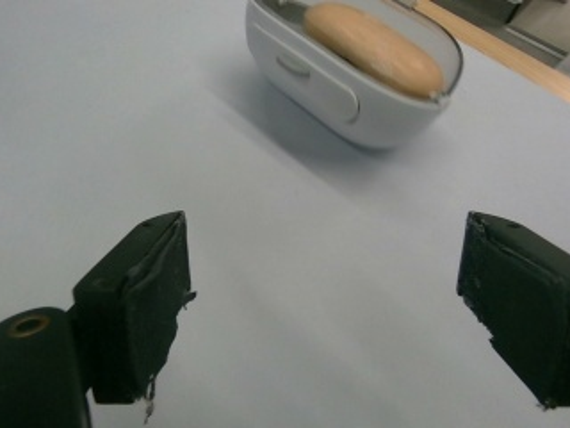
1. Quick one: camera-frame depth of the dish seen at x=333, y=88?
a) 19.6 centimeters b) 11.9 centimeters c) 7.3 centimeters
a
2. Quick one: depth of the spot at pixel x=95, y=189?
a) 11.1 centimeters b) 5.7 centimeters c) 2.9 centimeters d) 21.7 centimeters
d
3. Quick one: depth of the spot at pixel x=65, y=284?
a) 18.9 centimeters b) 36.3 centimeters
a
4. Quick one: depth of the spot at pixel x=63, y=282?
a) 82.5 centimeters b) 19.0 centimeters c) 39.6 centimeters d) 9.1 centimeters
b
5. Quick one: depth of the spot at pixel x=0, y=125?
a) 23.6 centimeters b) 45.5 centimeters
a
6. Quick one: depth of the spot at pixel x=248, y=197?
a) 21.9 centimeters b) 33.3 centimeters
a
